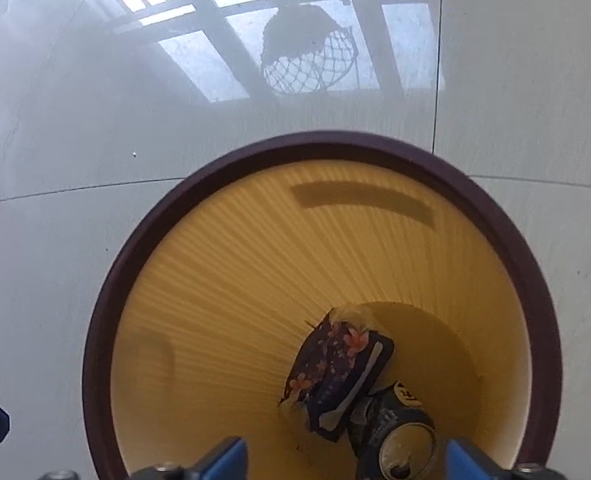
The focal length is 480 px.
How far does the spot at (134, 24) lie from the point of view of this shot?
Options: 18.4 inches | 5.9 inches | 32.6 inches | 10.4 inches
32.6 inches

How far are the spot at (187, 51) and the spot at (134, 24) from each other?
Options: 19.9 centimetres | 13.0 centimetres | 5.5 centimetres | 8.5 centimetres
19.9 centimetres

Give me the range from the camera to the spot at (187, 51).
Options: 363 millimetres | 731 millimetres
731 millimetres

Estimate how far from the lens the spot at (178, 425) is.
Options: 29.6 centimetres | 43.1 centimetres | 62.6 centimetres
29.6 centimetres

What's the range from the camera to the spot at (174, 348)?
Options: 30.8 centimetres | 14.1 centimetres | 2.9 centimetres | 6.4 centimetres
30.8 centimetres

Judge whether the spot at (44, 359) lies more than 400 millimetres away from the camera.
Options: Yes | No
Yes

